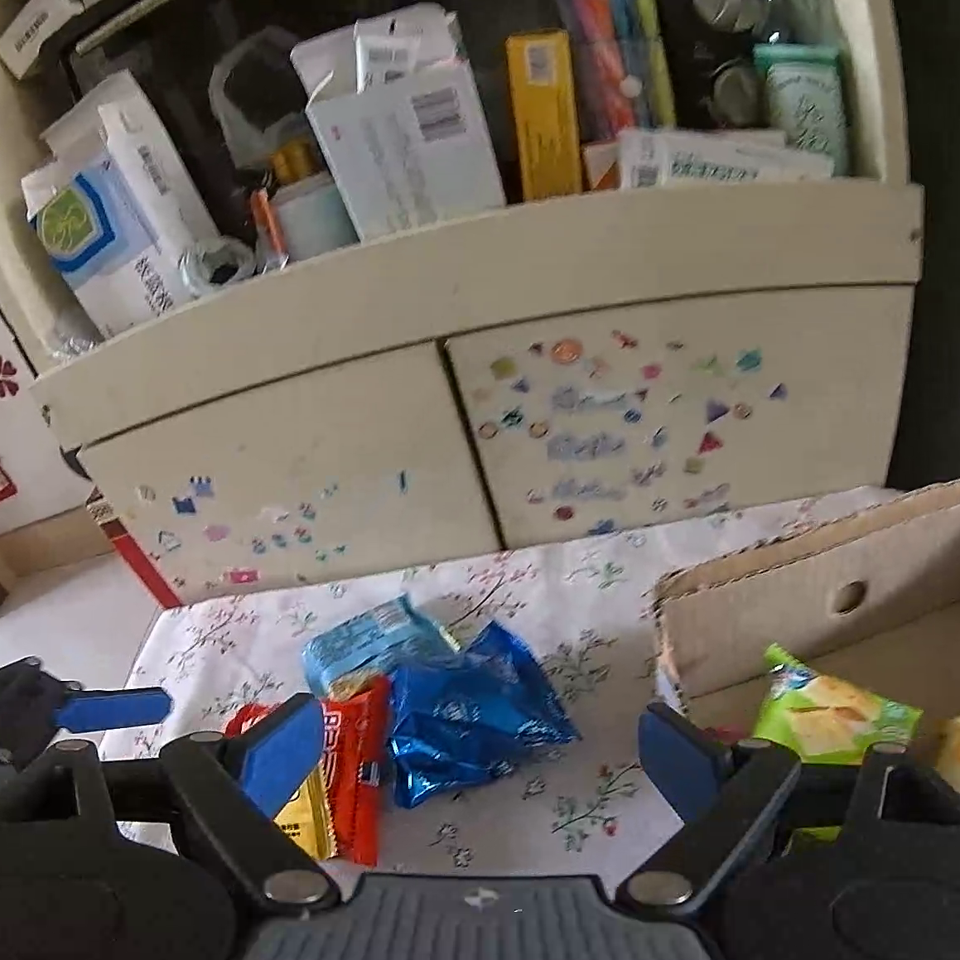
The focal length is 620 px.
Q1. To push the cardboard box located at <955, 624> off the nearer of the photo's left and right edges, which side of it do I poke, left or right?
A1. Left.

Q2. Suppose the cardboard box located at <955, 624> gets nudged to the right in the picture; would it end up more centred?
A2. No.

